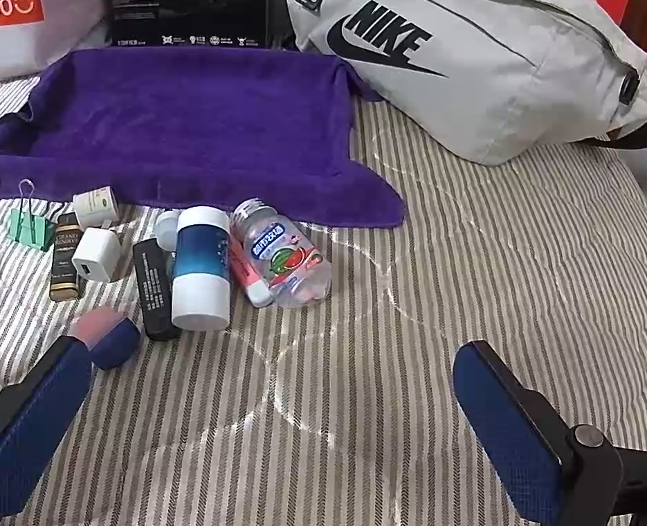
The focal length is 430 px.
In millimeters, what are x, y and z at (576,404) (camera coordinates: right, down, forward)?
(181, 104, 254)

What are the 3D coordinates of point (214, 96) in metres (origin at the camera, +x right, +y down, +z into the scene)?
(-0.111, -0.173, 0.409)

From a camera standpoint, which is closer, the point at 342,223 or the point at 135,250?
the point at 135,250

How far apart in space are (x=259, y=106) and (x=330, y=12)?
0.13 meters

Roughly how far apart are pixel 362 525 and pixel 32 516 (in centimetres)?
18.8

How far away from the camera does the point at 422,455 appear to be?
229 mm

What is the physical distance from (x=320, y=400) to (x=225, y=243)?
0.374 ft

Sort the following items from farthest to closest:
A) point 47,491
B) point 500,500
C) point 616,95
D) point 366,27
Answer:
point 366,27, point 616,95, point 500,500, point 47,491

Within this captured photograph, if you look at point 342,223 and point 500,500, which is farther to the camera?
point 342,223

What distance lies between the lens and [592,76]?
0.29 m

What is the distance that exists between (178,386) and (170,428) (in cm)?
2.7

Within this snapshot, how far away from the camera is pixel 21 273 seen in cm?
26.7

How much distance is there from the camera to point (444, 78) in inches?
13.65

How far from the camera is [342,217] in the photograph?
1.047ft

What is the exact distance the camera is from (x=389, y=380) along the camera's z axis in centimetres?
25.6

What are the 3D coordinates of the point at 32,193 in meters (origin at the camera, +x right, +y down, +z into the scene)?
(-0.253, -0.056, 0.305)

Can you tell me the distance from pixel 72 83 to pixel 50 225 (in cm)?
21.9

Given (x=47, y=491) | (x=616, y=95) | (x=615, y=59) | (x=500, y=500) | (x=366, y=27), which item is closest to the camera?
(x=47, y=491)

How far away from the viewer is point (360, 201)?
0.32 meters

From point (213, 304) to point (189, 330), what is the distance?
3.7 cm

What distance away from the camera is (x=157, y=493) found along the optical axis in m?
0.20

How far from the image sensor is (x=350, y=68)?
16.18 inches
